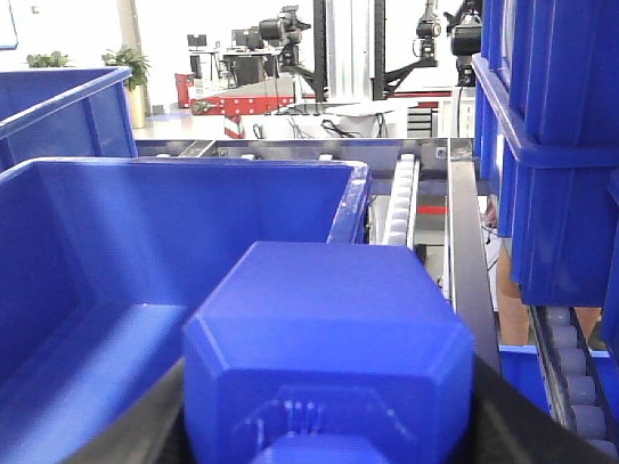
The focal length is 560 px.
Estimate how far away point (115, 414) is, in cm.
49.6
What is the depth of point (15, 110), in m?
1.040
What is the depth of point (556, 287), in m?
0.570
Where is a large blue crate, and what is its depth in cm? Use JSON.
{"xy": [89, 257], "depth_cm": 61.7}
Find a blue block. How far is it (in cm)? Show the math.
Position in the image: (319, 340)
Opposite edges: (186, 389), (470, 389)
Span in pixels = 470 - 186 = 284 px
Real span ≈ 4.4 cm
Depth = focal length × real span / span in pixels = 560 × 4.4 / 284 = 8.7 cm
